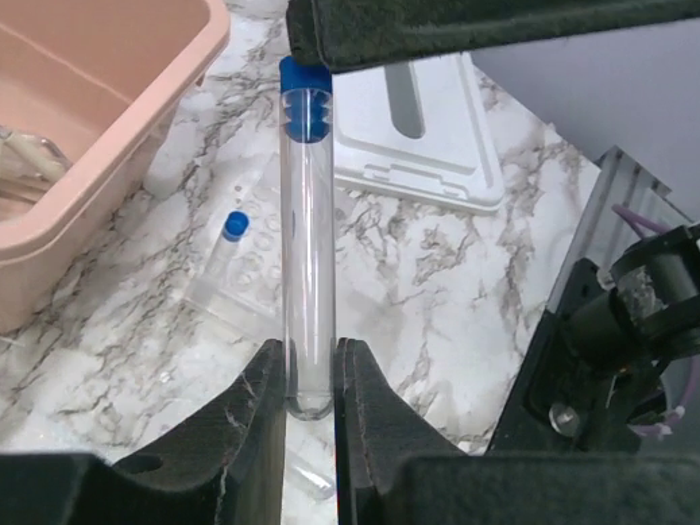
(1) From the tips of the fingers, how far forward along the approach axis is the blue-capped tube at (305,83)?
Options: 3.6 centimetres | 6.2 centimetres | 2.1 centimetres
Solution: 3.6 centimetres
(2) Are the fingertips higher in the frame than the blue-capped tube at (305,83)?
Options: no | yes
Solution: no
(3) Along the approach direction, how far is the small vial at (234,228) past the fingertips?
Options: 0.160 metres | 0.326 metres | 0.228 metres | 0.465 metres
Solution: 0.160 metres
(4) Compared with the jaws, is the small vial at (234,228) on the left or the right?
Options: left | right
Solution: left
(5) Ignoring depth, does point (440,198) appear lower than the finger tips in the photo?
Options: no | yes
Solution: no
